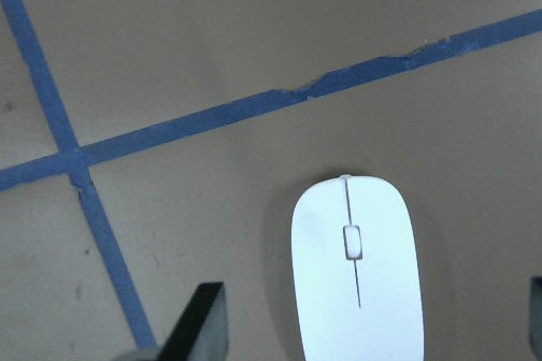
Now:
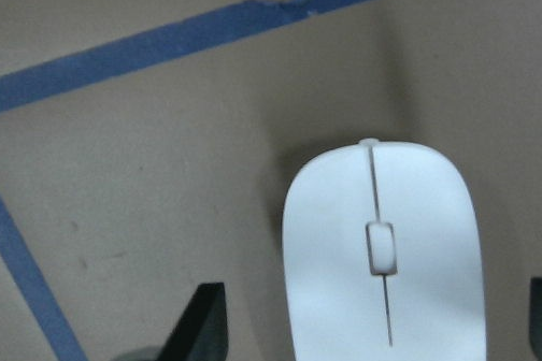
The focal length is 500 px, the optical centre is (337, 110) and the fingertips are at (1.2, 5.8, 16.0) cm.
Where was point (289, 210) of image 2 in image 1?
[295, 219]
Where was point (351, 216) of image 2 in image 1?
[333, 222]
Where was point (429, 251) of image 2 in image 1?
[382, 244]
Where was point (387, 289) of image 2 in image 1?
[356, 269]
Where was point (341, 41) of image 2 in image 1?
[327, 114]
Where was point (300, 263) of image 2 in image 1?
[302, 255]
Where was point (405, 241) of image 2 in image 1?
[367, 237]
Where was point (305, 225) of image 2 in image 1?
[305, 229]
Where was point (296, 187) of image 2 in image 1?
[299, 205]
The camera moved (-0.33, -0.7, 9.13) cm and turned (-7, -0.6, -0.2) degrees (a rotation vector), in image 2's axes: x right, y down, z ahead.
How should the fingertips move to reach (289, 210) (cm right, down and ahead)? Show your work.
Same point in image 1: (295, 219)
Lens distortion: small
Corrected for the turn = (295, 219) rotated by (7, 0.6, 0.2) degrees = (301, 156)
Shift in y = 156 - 210 = -54 px
Pixels from centre = 156 - 110 = 46 px
Depth = (focal length × move down - pixels from centre × move ahead) / shift = (500 × (-0.7) - 46 × 9.13) / (-54) = (-350 - 419.98) / (-54) = -769.98 / (-54) = 14.3 cm
Right of the camera = (x - centre x) × depth / focal length = (289 - 337) × 14.3 / 500 = -1.4 cm
Down from the camera = (y - centre y) × depth / focal length = (210 - 110) × 14.3 / 500 = 2.9 cm
Offset = (right, down, depth) - fingertips = (-1.4, 2.9, 14.3) - (1.2, 5.8, 16.0) = (-2.6, -2.9, -1.7) cm
If I closed now, would that point be between the fingertips? no
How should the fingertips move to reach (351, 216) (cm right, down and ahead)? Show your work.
Same point in image 1: (333, 222)
Lens distortion: small
Corrected for the turn = (333, 222) rotated by (7, 0.6, 0.2) degrees = (338, 159)
Shift in y = 159 - 216 = -57 px
Pixels from centre = 159 - 110 = 49 px
Depth = (focal length × move down - pixels from centre × move ahead) / shift = (500 × (-0.7) - 49 × 9.13) / (-57) = (-350 - 447.37) / (-57) = -797.37 / (-57) = 14.0 cm
Right of the camera = (x - centre x) × depth / focal length = (351 - 337) × 14.0 / 500 = 0.4 cm
Down from the camera = (y - centre y) × depth / focal length = (216 - 110) × 14.0 / 500 = 3.0 cm
Offset = (right, down, depth) - fingertips = (0.4, 3.0, 14.0) - (1.2, 5.8, 16.0) = (-0.8, -2.8, -2.0) cm
If I closed now, would that point be between the fingertips? no
